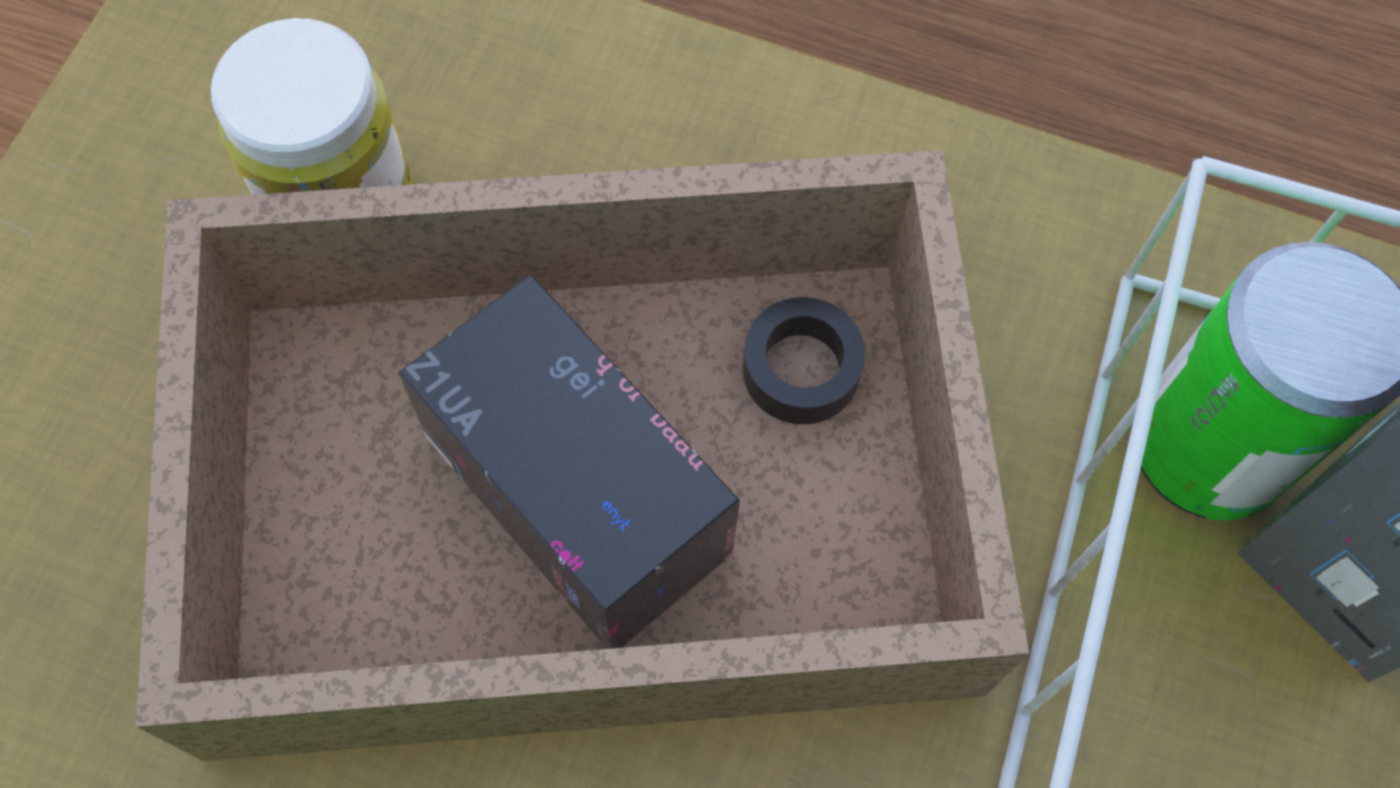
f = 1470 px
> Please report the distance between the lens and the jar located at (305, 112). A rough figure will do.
roughly 556 millimeters
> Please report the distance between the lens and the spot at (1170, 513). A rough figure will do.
roughly 601 millimeters
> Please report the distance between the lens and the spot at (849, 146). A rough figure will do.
roughly 666 millimeters
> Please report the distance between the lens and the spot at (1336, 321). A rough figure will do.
roughly 500 millimeters
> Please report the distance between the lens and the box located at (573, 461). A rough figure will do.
roughly 529 millimeters
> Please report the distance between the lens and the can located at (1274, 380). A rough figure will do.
roughly 492 millimeters
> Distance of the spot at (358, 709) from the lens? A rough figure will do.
roughly 493 millimeters
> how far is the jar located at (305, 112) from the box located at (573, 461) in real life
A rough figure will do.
roughly 169 millimeters
